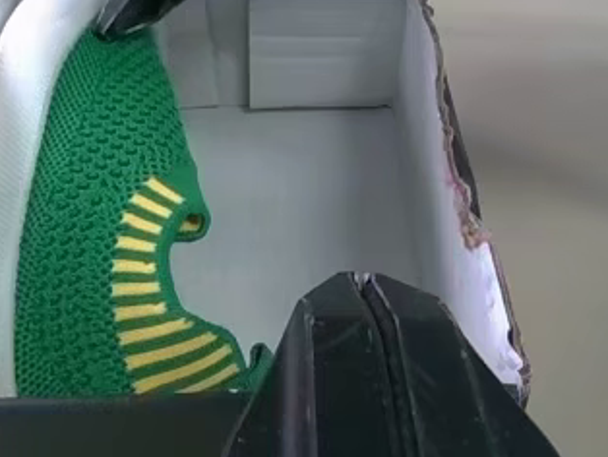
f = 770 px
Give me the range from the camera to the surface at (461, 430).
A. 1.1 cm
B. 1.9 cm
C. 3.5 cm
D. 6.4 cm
D
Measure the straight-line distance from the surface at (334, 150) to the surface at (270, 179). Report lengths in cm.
2.6 cm
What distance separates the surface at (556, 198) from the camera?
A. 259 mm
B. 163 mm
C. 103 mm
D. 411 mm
A
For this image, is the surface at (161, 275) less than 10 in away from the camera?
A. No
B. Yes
B
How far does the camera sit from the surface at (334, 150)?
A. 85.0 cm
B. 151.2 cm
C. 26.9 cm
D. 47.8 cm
C
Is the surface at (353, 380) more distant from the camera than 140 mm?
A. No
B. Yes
A
